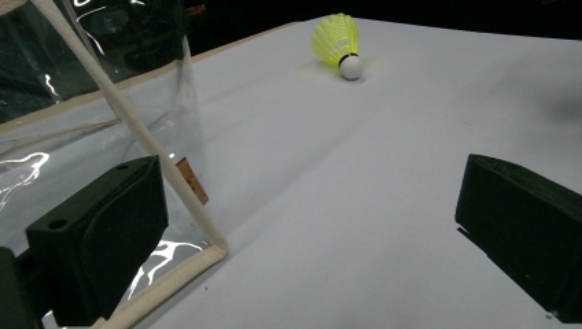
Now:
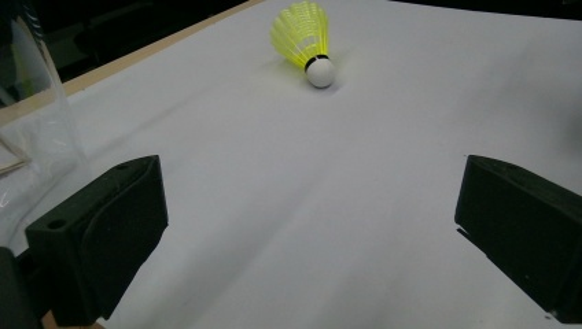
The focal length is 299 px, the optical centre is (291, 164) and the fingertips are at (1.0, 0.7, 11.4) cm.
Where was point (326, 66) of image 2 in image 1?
[356, 61]
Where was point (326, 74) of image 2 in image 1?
[355, 68]
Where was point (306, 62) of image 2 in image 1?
[340, 58]
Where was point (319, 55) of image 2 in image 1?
[350, 53]
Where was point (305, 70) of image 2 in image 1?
[339, 65]
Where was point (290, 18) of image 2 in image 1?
[328, 26]
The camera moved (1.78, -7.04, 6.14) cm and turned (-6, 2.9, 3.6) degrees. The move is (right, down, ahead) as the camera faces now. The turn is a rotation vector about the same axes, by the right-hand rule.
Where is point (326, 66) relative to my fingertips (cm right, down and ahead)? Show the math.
In image 1: (356, 61)
Lens distortion: small
Corrected for the turn = (356, 61) rotated by (6, -2.9, -3.6) degrees = (335, 22)
Shift in y = 22 - 66 = -44 px
Pixels from centre = 22 - 164 = -142 px
Depth = (focal length · move down - pixels from centre · move ahead) / shift = (299 · (-7.04) - (-142) · 6.14) / (-44) = (-2104.96 - (-871.88)) / (-44) = -1233.08 / (-44) = 28.0 cm
Right of the camera = (x - centre x) · depth / focal length = (326 - 291) · 28.0 / 299 = 3.3 cm
Down from the camera = (y - centre y) · depth / focal length = (66 - 164) · 28.0 / 299 = -9.2 cm
Offset = (right, down, depth) - fingertips = (3.3, -9.2, 28.0) - (1.0, 0.7, 11.4) = (2.3, -9.9, 16.6) cm
Between the fingers? no
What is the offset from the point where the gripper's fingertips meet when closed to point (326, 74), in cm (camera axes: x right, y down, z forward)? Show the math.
In image 1: (355, 68)
Lens distortion: small
Corrected for the turn = (355, 68) rotated by (6, -2.9, -3.6) degrees = (334, 30)
Shift in y = 30 - 74 = -44 px
Pixels from centre = 30 - 164 = -134 px
Depth = (focal length · move down - pixels from centre · move ahead) / shift = (299 · (-7.04) - (-134) · 6.14) / (-44) = (-2104.96 - (-822.76)) / (-44) = -1282.2 / (-44) = 29.1 cm
Right of the camera = (x - centre x) · depth / focal length = (326 - 291) · 29.1 / 299 = 3.4 cm
Down from the camera = (y - centre y) · depth / focal length = (74 - 164) · 29.1 / 299 = -8.8 cm
Offset = (right, down, depth) - fingertips = (3.4, -8.8, 29.1) - (1.0, 0.7, 11.4) = (2.4, -9.5, 17.7) cm
Between the fingers? no
